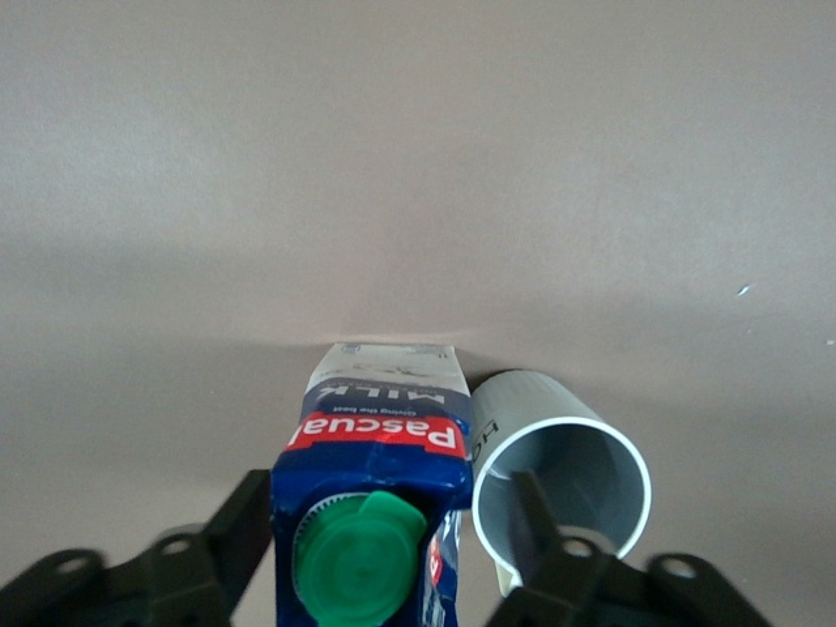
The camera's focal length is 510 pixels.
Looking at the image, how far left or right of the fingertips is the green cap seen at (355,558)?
Something like 0.3 inches to the left.
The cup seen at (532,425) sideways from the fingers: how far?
About 2.3 inches to the right.
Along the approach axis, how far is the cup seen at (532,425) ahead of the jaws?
2.5 inches more.
